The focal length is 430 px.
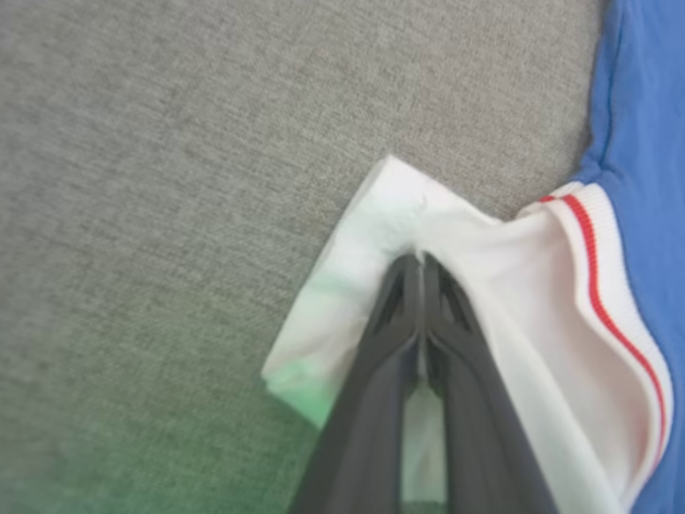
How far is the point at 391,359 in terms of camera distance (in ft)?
0.241

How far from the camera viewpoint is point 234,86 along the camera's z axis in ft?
0.342

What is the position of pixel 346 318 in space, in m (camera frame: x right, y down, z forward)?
(0.001, 0.013, 0.096)

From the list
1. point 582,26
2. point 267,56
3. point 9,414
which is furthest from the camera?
point 582,26

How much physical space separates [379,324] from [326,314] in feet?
0.051

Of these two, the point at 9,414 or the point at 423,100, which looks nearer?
the point at 9,414

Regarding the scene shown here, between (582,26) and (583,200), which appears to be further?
(582,26)

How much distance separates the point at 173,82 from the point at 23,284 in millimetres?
52

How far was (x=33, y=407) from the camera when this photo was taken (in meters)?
0.087

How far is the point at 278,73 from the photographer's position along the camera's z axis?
4.21 inches

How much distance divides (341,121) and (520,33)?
70 millimetres

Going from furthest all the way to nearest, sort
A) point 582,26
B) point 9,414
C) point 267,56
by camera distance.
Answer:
1. point 582,26
2. point 267,56
3. point 9,414

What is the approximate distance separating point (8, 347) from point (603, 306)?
0.127m

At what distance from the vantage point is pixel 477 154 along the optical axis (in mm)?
113

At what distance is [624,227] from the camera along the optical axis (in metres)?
0.108

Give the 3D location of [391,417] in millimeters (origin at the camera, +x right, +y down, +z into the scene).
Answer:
(8, 24, 66)

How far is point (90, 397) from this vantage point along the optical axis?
0.088m

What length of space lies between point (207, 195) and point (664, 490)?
0.431 ft

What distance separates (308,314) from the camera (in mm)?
95

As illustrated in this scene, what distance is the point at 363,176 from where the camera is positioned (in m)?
0.105

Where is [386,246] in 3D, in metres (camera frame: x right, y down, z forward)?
(0.010, -0.003, 0.100)

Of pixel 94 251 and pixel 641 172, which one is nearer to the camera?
pixel 94 251

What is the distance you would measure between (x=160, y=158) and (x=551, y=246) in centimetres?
9.5
